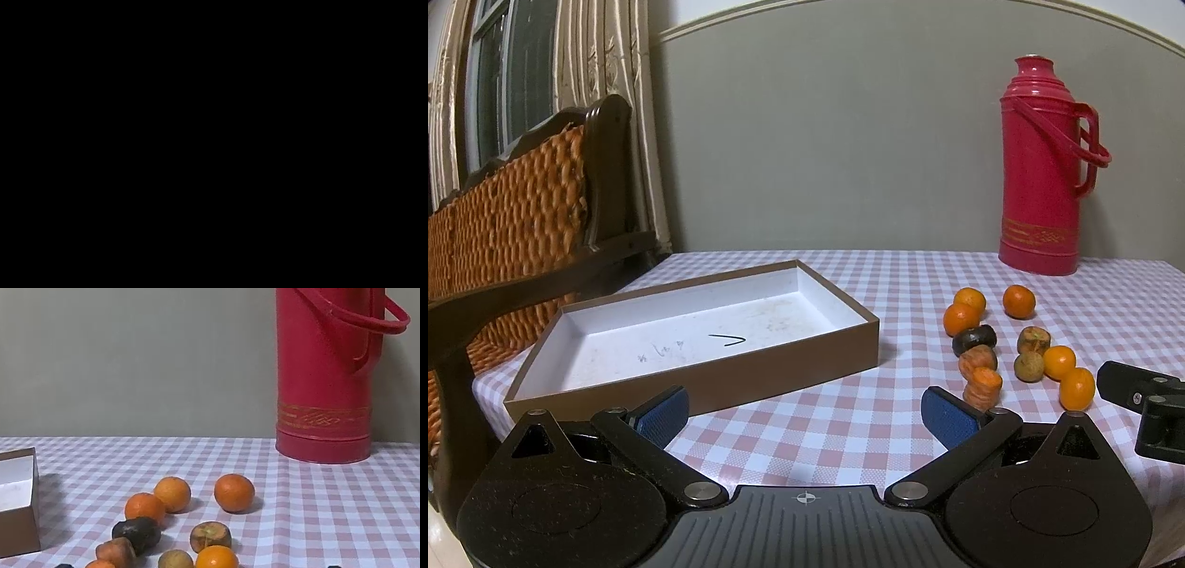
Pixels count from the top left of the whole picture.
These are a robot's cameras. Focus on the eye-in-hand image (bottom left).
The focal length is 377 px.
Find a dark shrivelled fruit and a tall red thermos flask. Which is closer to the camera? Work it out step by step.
Dark shrivelled fruit: at (137, 533), depth ≈ 30.8 cm
Tall red thermos flask: at (326, 350), depth ≈ 46.1 cm
Comparison: 30.8 < 46.1
Answer: dark shrivelled fruit
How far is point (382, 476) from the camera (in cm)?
46.0
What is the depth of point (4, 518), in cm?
30.1
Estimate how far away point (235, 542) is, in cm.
33.4
